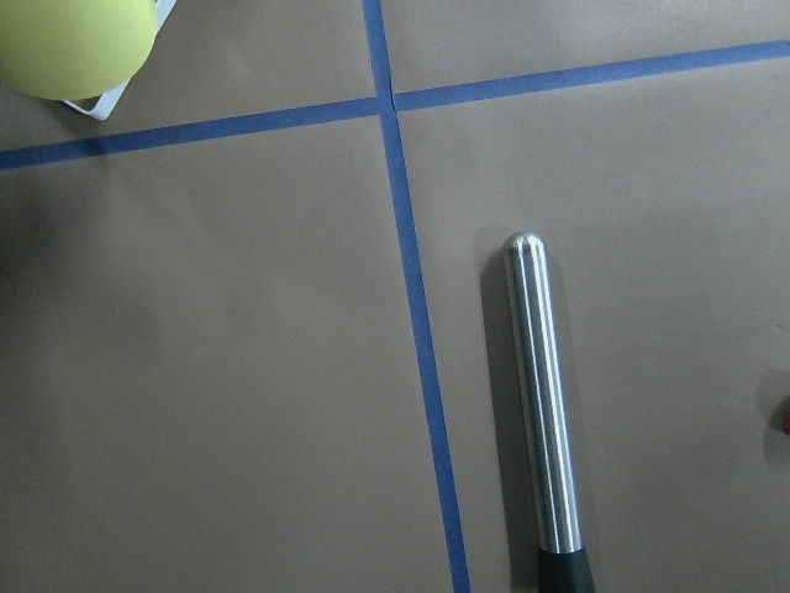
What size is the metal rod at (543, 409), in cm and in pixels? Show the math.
True span ≈ 17.3 cm
Edges: (521, 235), (561, 553)
Apparent span = √((561 − 521)² + (553 − 235)²) = 321 px
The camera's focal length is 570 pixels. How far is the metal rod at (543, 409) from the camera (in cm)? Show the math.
Depth = focal length × true span / apparent span = 570 × 17.3 / 321 = 30.7 cm
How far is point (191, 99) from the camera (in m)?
0.310
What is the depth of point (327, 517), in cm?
32.4
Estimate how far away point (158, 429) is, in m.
0.317
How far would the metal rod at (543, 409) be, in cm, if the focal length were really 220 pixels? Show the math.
Depth = focal length × true span / apparent span = 220 × 17.3 / 321 = 11.9 cm
